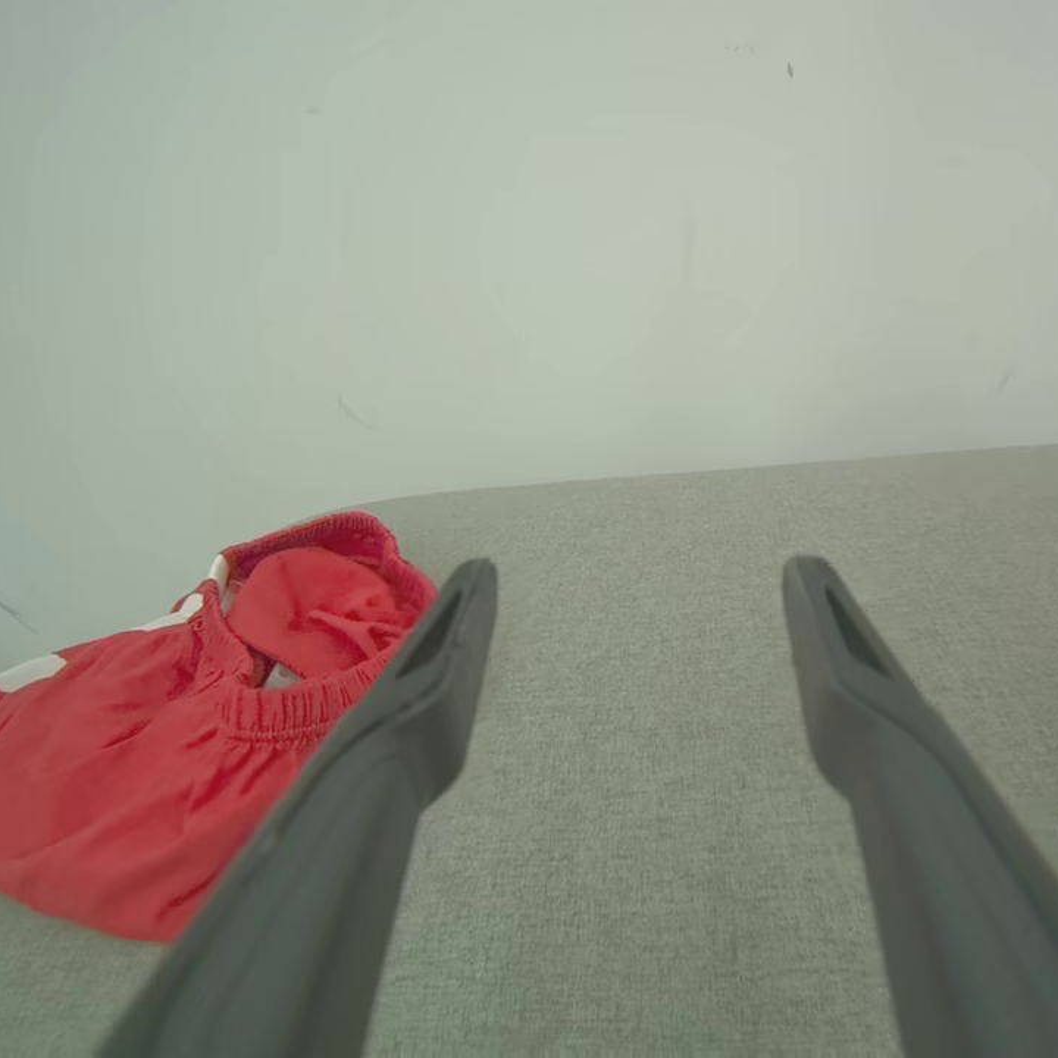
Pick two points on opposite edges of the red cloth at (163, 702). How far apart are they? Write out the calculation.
Physical size ~ 19.2 cm
Opposite edges: (14, 896), (299, 526)
Apparent size = sqrt((299 - 14)**2 + (896 - 526)**2) = 467 px
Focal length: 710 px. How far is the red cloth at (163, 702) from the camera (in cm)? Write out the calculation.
Distance = focal length * physical size / apparent size = 710 * 19.2 / 467 = 29.2 cm
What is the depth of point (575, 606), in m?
0.344
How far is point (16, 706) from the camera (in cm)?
32.1
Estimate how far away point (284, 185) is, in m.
0.565
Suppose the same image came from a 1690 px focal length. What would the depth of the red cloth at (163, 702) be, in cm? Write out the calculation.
Distance = focal length * physical size / apparent size = 1690 * 19.2 / 467 = 69.5 cm
